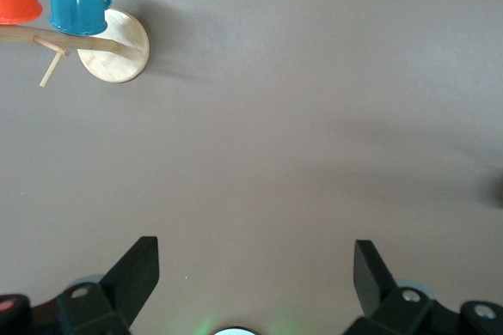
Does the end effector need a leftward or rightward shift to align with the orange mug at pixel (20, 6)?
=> left
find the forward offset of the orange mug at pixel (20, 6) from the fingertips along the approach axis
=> 0.196 m
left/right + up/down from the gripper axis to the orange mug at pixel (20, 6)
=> left: 0.258 m; up: 0.177 m
